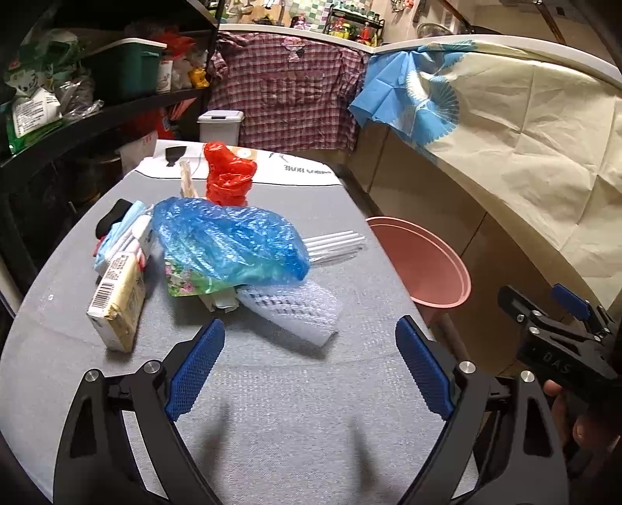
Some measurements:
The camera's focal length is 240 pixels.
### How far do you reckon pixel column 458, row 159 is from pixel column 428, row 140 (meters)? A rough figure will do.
0.12m

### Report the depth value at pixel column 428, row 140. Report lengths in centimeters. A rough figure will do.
53cm

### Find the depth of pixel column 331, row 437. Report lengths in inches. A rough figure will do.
5in

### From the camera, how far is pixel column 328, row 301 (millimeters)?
191mm

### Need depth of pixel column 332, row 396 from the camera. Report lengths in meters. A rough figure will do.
0.16m

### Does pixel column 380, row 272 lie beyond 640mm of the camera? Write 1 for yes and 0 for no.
0

